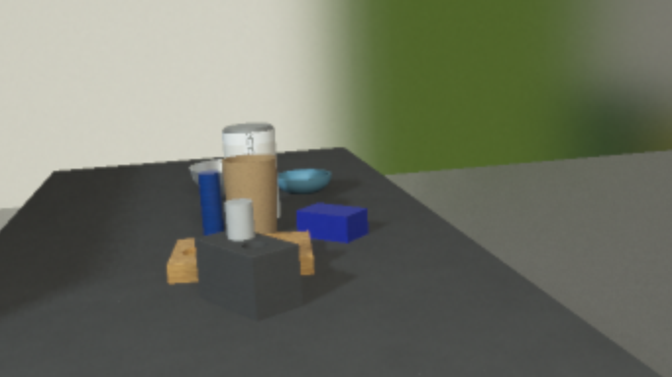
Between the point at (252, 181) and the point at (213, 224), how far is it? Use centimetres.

8.4

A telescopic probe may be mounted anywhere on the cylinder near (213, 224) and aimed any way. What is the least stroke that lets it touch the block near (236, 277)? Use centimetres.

19.3

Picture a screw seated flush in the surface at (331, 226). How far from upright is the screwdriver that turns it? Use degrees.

89

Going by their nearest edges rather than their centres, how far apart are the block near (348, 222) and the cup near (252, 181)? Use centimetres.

2.6

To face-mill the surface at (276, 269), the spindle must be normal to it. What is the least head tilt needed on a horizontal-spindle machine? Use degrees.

0

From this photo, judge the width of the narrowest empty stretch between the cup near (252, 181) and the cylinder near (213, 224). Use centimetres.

0.7

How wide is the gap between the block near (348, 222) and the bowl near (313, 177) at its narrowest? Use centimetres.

17.7

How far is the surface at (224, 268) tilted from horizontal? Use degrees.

90

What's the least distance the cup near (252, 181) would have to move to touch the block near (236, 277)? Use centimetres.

15.5

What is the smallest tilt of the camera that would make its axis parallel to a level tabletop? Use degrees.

12

